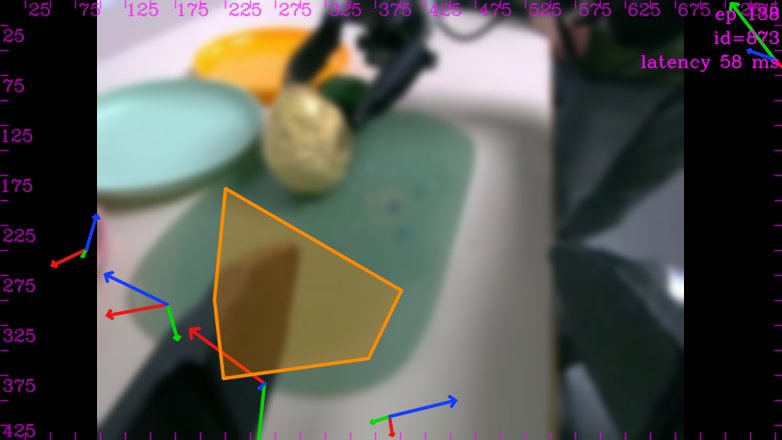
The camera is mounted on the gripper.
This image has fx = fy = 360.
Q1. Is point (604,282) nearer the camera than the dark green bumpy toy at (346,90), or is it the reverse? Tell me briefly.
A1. Closer: point (604,282)

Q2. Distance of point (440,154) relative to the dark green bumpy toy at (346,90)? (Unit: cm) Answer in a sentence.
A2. It's about 10.7 cm.

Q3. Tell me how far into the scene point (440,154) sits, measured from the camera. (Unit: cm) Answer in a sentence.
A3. It's about 35.1 cm away.

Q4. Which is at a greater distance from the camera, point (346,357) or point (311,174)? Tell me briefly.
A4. Probably point (311,174).

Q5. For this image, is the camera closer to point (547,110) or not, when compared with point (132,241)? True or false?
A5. False.

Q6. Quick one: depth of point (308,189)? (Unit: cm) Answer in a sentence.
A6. I'd estimate 28.2 cm.

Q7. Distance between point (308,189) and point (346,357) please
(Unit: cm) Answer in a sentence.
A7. That's roughly 13.3 cm.

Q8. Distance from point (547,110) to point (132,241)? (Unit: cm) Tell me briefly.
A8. roughly 43.8 cm

